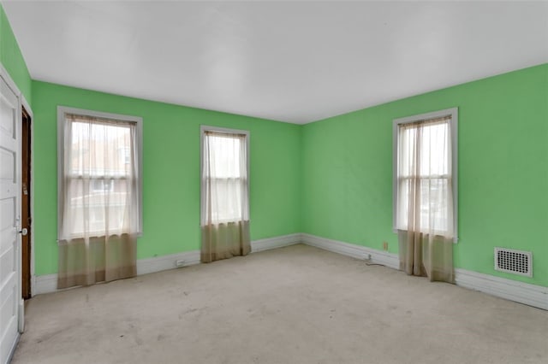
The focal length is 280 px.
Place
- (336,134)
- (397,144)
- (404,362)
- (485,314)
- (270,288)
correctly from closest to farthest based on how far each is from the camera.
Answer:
1. (404,362)
2. (485,314)
3. (270,288)
4. (397,144)
5. (336,134)

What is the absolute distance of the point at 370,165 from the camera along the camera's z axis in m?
4.82

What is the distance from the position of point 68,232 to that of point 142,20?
9.55ft

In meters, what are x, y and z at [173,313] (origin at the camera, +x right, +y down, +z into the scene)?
(-1.07, 1.39, 2.96)

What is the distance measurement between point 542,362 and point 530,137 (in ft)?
7.50

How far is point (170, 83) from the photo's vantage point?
3.59m

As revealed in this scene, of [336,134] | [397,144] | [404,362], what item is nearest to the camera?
[404,362]

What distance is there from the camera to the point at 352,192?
513 cm

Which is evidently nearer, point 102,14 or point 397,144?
point 102,14

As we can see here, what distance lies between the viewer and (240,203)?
5.24 m

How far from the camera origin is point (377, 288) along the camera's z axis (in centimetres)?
362

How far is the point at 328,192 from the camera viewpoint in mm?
5621

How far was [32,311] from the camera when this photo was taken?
2.99 metres

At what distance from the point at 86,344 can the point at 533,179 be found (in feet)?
15.7

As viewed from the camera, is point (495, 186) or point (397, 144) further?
point (397, 144)

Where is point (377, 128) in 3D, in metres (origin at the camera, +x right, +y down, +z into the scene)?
(1.73, -0.90, 4.69)

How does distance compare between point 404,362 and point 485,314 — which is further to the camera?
point 485,314

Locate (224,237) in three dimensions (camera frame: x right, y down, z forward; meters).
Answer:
(-0.89, 1.00, 5.05)

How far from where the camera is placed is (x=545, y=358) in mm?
2184

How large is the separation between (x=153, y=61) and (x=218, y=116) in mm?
2056

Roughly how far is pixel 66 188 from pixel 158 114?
1.64 metres

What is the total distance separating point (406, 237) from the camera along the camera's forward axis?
4262mm

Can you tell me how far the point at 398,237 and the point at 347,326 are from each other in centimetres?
218
